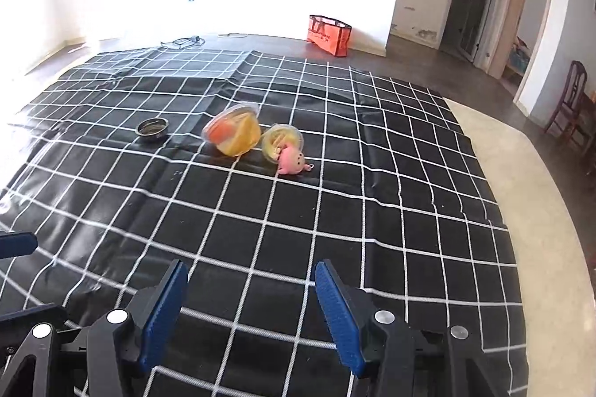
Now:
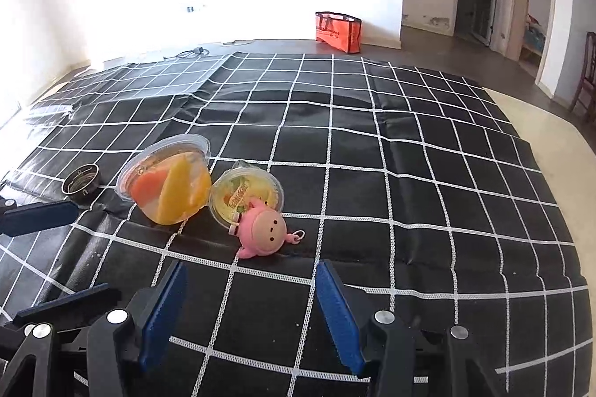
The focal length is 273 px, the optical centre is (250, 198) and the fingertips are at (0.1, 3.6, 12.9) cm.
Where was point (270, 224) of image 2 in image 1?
[297, 156]
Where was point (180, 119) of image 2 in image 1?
[222, 96]
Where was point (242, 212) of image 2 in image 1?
[281, 150]
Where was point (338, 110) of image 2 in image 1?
[331, 103]
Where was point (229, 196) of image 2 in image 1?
[273, 140]
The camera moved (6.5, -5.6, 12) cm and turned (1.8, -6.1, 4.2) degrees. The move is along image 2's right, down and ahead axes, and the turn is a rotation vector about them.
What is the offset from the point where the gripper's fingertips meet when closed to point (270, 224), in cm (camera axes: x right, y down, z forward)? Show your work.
In image 1: (297, 156)
Lens distortion: small
With the camera's turn undone = (297, 156) rotated by (-1.8, 6.1, -4.2) degrees = (324, 159)
Shift in y = 159 - 224 = -65 px
Pixels from centre = 159 - 198 = -39 px
Depth = (focal length · move down - pixels from centre · move ahead) / shift = (273 · (-5.6) - (-39) · 12) / (-65) = (-1528.8 - (-468)) / (-65) = -1060.8 / (-65) = 16.3 cm
Right of the camera = (x - centre x) · depth / focal length = (270 - 250) · 16.3 / 273 = 1.2 cm
Down from the camera = (y - centre y) · depth / focal length = (224 - 198) · 16.3 / 273 = 1.6 cm
Offset = (right, down, depth) - fingertips = (1.2, 1.6, 16.3) - (0.1, 3.6, 12.9) = (1.1, -2.0, 3.4) cm
Would the fingertips close on that exact spot? no
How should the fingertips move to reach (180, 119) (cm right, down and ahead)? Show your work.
In image 1: (222, 96)
Lens distortion: small
With the camera's turn undone = (222, 96) rotated by (-1.8, 6.1, -4.2) degrees = (244, 108)
Shift in x = 244 - 180 = 64 px
Pixels from centre = 244 - 250 = -6 px
Depth = (focal length · move right - pixels from centre · move ahead) / shift = (273 · 6.5 - (-6) · 12) / 64 = (1774.5 - (-72)) / 64 = 1846.5 / 64 = 28.9 cm
Right of the camera ≈ -7.7 cm
Down from the camera ≈ -8.8 cm
Offset = (right, down, depth) - fingertips = (-7.7, -8.8, 28.9) - (0.1, 3.6, 12.9) = (-7.8, -12.4, 16.0) cm
Would the fingertips close on that exact spot? no
